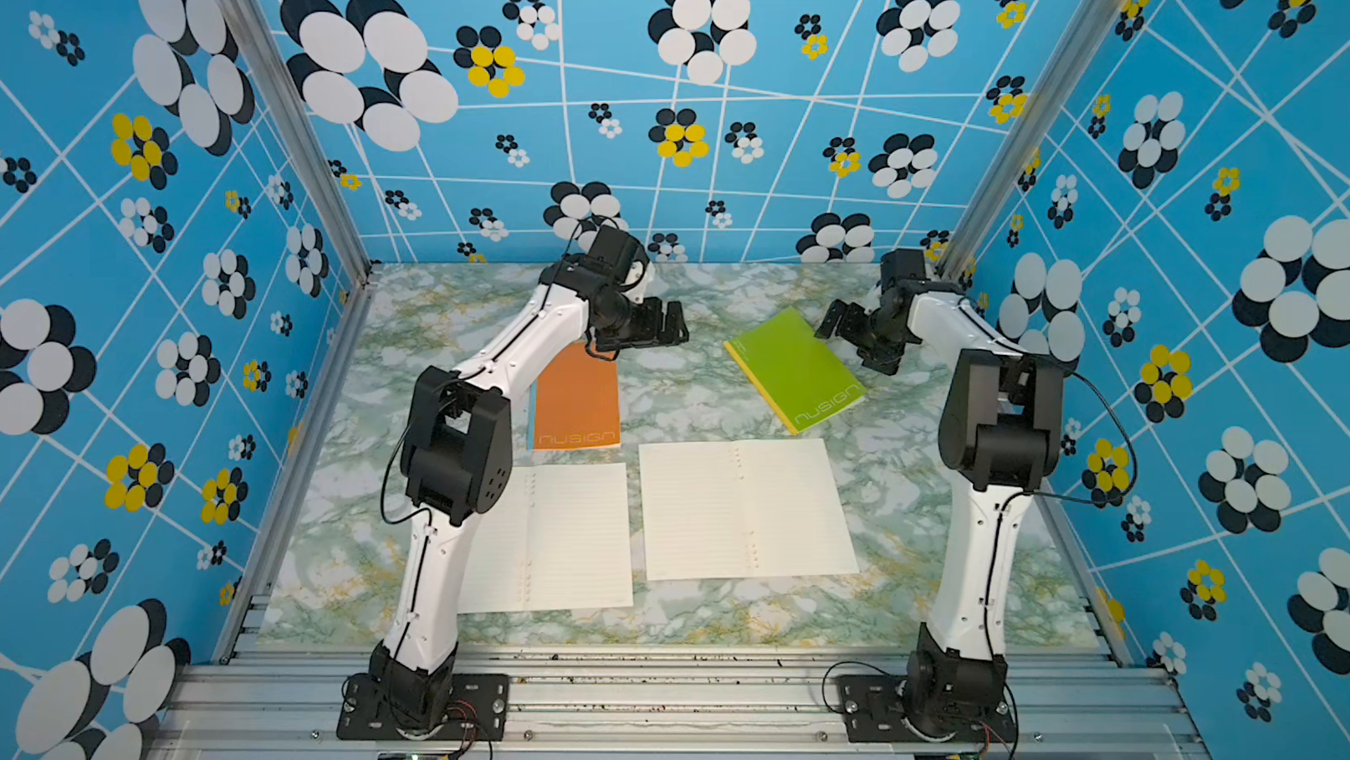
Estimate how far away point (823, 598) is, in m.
0.84
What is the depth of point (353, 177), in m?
1.10
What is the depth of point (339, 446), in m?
0.98
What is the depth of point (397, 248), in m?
1.24
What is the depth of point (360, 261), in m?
1.23
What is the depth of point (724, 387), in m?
1.06
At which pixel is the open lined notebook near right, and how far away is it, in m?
(737, 507), 0.927 m
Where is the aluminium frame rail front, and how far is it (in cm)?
(655, 721), 74.9 cm
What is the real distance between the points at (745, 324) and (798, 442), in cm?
24.6
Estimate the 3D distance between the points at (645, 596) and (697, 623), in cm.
7.6
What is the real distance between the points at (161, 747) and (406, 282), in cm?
76.9
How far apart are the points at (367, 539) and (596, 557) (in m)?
0.33
